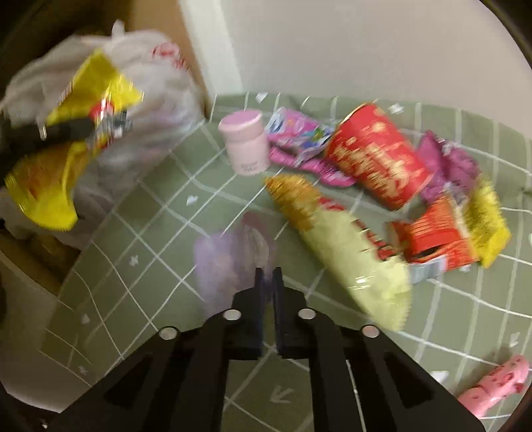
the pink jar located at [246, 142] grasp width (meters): 0.047
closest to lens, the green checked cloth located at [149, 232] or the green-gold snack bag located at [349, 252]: green-gold snack bag
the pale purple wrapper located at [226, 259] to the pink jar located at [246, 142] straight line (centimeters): 12.1
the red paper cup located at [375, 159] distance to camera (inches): 5.3
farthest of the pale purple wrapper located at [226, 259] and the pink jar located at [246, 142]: pink jar
